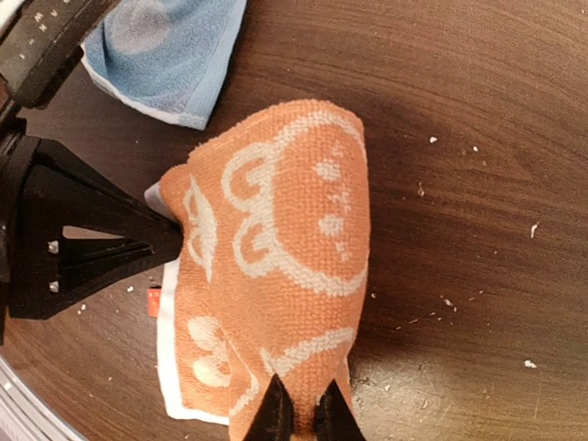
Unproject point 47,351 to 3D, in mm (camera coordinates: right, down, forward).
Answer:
(-204, 108, 180)

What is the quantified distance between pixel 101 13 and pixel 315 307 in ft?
0.328

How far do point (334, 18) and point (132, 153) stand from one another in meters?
0.140

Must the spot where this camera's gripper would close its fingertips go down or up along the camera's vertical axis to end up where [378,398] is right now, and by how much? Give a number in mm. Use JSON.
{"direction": "down", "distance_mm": 33}

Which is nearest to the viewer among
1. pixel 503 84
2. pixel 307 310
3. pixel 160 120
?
pixel 307 310

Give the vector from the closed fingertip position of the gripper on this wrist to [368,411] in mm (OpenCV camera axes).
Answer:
(33, 41, 39)

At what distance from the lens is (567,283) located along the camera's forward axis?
0.375 ft

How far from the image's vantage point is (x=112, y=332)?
0.164 m

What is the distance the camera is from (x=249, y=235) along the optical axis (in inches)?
3.48

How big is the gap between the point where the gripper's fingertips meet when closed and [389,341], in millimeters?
57

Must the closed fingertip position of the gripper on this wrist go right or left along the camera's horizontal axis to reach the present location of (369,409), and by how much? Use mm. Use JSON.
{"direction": "right", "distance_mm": 33}

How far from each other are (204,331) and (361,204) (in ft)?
0.304

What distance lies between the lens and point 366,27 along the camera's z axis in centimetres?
14.3

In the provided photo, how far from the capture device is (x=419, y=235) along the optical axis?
5.22 inches

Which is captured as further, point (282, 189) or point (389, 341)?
point (389, 341)

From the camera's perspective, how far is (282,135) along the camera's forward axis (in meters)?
0.083

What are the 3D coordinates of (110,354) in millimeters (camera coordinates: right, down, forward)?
(-122, 88, 164)

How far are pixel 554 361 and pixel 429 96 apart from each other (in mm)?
153

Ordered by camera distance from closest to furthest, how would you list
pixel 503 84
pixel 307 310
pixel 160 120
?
pixel 307 310
pixel 503 84
pixel 160 120

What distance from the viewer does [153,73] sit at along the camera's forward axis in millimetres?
163

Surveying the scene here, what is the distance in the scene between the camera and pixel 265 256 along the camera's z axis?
0.082m

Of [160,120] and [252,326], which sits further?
[160,120]

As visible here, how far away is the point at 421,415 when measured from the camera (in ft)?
0.413

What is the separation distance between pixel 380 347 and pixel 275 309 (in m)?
0.080

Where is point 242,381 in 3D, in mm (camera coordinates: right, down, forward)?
(-23, 65, 112)

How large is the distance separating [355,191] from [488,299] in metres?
0.094

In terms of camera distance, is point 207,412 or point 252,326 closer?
point 252,326
